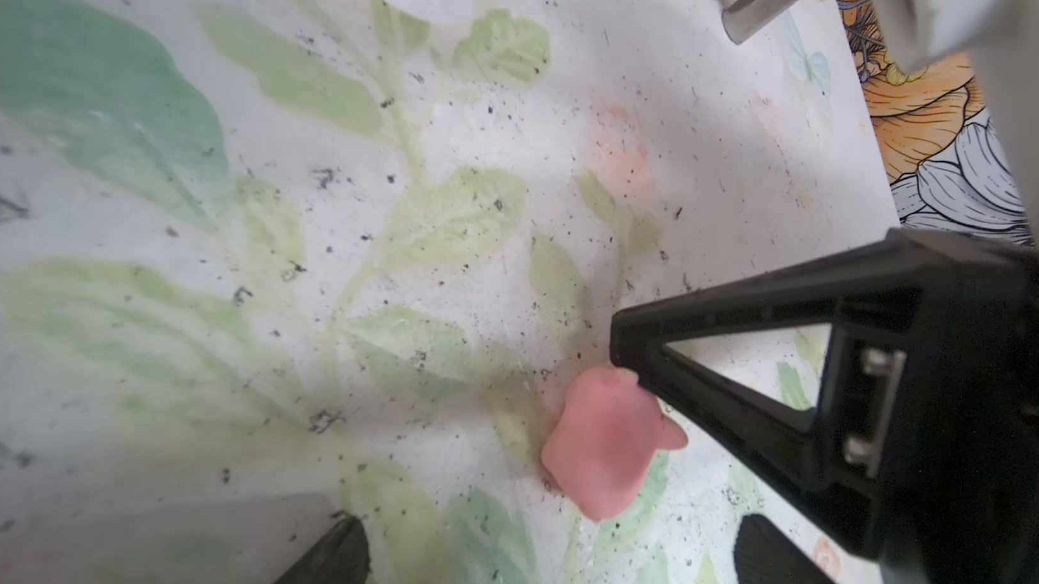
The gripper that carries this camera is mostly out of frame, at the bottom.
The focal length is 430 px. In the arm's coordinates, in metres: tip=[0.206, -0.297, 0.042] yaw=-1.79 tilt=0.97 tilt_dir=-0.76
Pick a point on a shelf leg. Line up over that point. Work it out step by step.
Shelf leg: at (762, 2)
Spot straight below the gripper: (482, 528)
Gap right in the image ≈ 0.165 m
Gap up in the image ≈ 0.274 m
Image right, in the arm's axes = (cos(yaw), sin(yaw)) = (cos(-1.79), sin(-1.79)) = (-0.217, -0.976)
Image up, in the arm's axes = (-sin(yaw), cos(yaw)) = (0.976, -0.217)
Move = gap right · image right + gap up · image up = 0.165 · (-0.217, -0.976) + 0.274 · (0.976, -0.217) = (0.232, -0.220) m
Target = tip + move = (0.206, -0.297) + (0.232, -0.220) = (0.438, -0.517) m
Distance to move = √(0.232² + (-0.220)²) = 0.320 m
Lined up before the move (within 0.02 m)? 0.320 ≥ 0.02, so no
